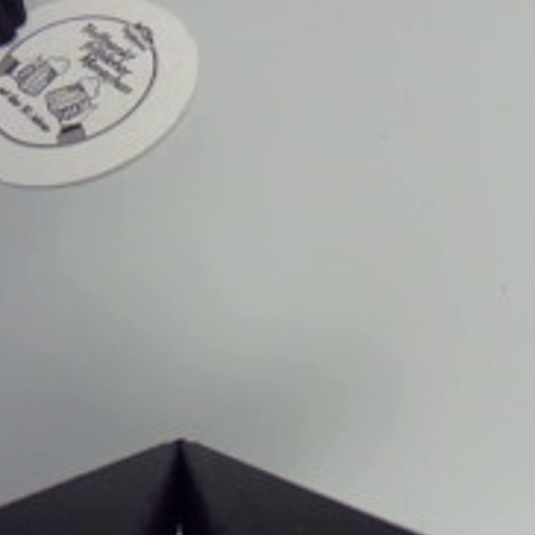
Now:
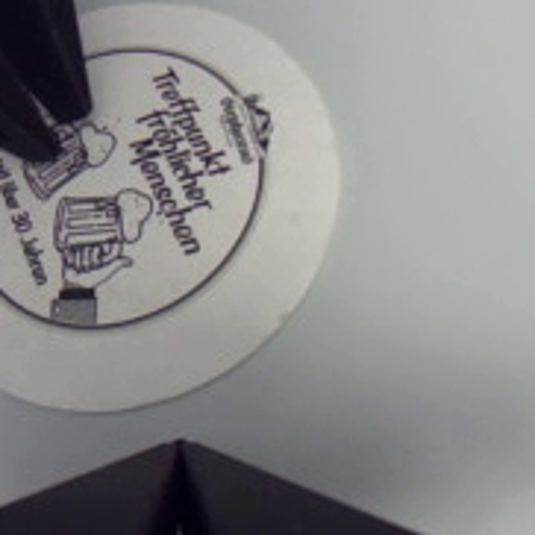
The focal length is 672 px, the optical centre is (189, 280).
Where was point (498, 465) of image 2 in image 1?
[319, 254]
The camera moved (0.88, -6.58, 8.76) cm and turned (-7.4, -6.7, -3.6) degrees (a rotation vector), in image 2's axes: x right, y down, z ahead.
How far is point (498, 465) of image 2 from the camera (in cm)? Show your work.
In image 1: (319, 254)
Lens distortion: too large to triangulate
Depth ≈ 11.2 cm
